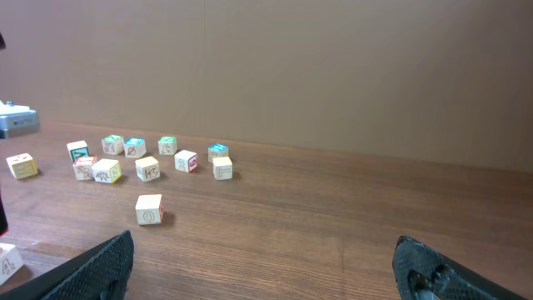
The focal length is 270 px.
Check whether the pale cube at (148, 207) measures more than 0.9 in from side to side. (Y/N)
Y
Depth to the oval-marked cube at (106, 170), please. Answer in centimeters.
approx. 45 cm
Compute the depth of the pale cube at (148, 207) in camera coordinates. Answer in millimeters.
approx. 359 mm
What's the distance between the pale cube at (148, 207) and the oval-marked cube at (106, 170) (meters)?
approx. 0.15 m
